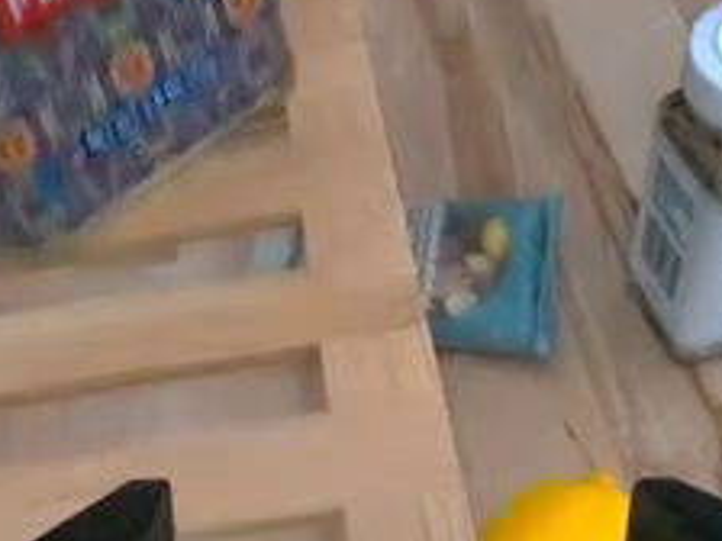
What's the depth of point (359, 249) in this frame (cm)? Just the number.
16.4

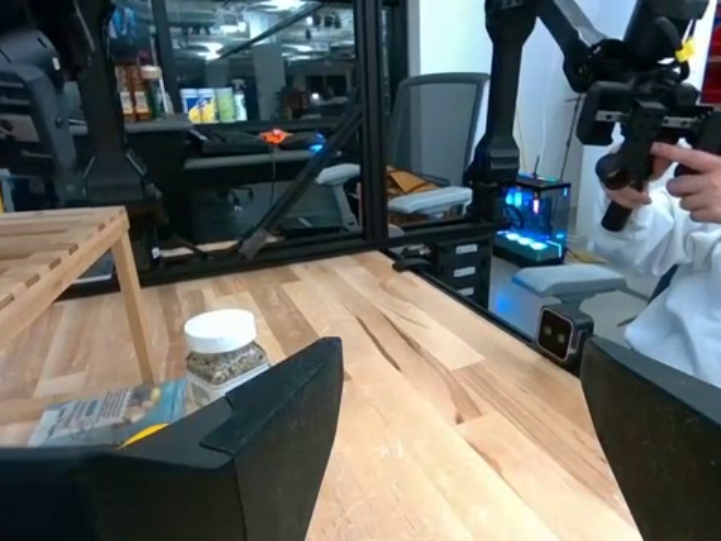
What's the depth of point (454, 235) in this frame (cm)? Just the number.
77.8

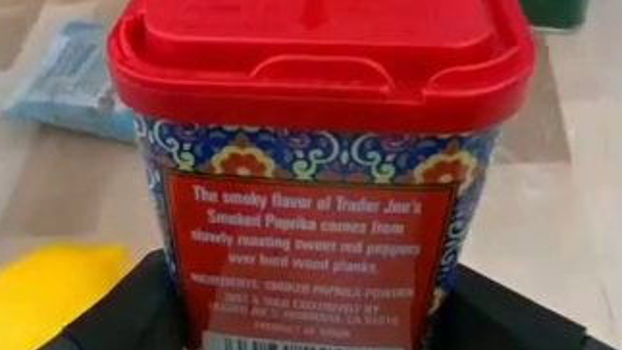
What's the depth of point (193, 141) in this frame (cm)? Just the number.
7.0

